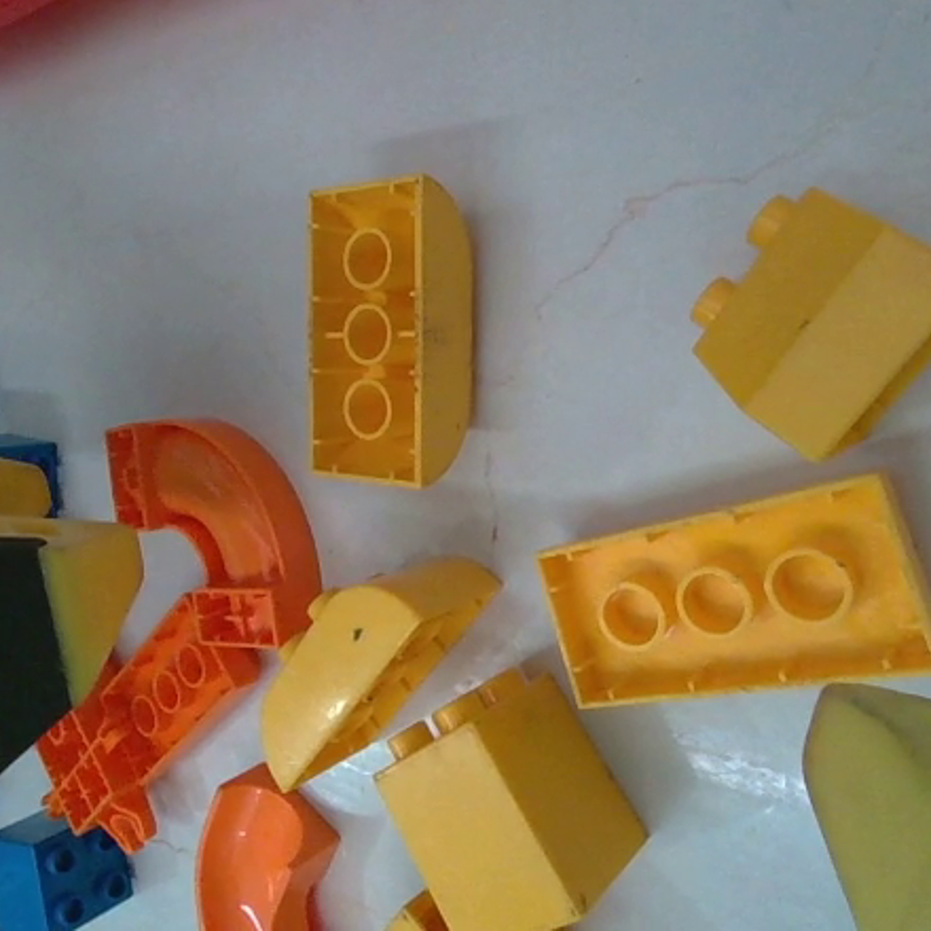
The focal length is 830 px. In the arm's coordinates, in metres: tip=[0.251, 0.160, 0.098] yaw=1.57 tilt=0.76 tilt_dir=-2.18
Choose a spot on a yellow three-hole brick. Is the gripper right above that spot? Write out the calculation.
Yellow three-hole brick: pixel (384, 331)
Spot straight below the gripper: (648, 584)
Offset right in the image ≈ -0.059 m
Offset up in the image ≈ 0.048 m
Image right, in the arm's axes = (cos(yaw), sin(yaw)) = (cos(1.57), sin(1.57)) = (0.001, 1.000)
Image up, in the arm's axes = (-sin(yaw), cos(yaw)) = (-1.000, 0.001)
Move = offset right · image right + offset up · image up = -0.059 · (0.001, 1.000) + 0.048 · (-1.000, 0.001) = (-0.048, -0.059) m
Goal = tip + move = (0.251, 0.160) + (-0.048, -0.059) = (0.203, 0.101) m
Length of the move = √((-0.048)² + (-0.059)²) = 0.076 m
Lined up (within 0.02 m)? 0.076 ≥ 0.02, so no
